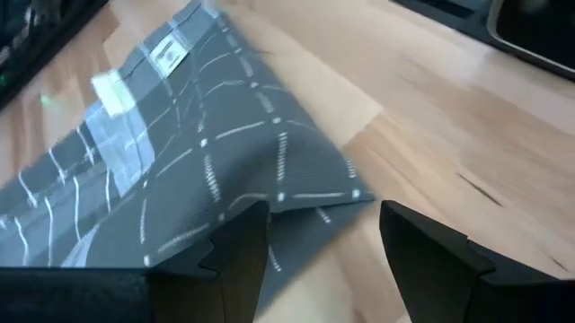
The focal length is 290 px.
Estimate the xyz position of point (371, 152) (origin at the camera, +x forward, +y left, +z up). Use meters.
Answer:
(0.150, -0.042, 0.006)

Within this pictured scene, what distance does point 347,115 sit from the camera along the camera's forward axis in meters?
0.17

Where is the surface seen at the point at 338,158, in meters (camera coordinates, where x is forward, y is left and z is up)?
(0.145, -0.024, 0.003)

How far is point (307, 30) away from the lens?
0.679 feet

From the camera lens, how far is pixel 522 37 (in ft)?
0.40

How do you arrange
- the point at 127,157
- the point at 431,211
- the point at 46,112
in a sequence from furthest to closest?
the point at 46,112
the point at 127,157
the point at 431,211

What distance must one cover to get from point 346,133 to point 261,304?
98 millimetres

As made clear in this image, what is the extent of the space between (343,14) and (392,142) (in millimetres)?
106

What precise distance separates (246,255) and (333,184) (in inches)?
2.93

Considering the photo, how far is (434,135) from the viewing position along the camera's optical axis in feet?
0.46

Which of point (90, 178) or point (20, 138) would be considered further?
point (20, 138)

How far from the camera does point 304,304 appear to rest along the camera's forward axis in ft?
0.44

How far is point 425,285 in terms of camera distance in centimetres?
7.4

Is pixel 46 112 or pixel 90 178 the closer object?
pixel 90 178

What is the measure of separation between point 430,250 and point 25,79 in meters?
0.52

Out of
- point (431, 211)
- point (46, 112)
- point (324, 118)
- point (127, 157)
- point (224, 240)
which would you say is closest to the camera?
point (224, 240)

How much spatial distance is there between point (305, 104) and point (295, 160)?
53 mm

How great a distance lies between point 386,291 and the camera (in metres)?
0.12

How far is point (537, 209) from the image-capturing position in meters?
0.11

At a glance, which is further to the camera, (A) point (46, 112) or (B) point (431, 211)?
(A) point (46, 112)

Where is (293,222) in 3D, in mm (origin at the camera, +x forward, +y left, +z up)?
(143, -2, -29)

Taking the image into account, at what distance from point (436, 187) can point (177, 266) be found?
115 millimetres

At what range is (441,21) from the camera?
0.16 metres
